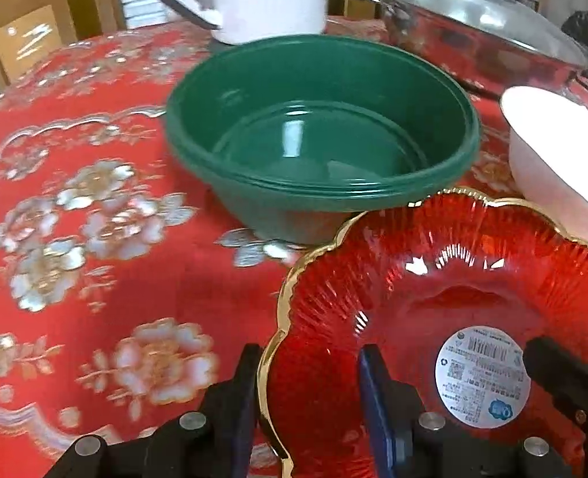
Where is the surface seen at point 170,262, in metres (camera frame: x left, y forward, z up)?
(0.067, 0.184, -0.012)

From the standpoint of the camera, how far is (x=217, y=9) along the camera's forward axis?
30.1 centimetres

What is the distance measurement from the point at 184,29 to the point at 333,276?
0.473 meters

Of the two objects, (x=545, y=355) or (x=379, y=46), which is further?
(x=379, y=46)

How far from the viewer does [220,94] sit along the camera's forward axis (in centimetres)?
21.5

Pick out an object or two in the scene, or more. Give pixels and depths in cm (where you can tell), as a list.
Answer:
- red floral tabletop (44,263): 18.5 cm
- red glass plate (452,298)

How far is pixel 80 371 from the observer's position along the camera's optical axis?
0.475 feet

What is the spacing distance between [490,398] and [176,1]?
1.229 ft

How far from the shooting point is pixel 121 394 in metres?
0.139

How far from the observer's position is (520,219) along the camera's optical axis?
0.449ft

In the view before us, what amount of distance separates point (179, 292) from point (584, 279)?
7.75 inches

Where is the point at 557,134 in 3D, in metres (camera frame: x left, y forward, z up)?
(-0.215, 0.226, 0.093)

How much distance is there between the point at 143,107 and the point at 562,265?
332mm

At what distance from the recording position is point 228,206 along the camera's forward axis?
0.179 meters

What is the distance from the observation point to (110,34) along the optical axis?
0.466 meters

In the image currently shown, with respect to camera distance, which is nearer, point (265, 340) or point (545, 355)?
point (545, 355)

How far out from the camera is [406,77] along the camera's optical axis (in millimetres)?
218

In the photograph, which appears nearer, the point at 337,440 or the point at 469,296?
the point at 337,440
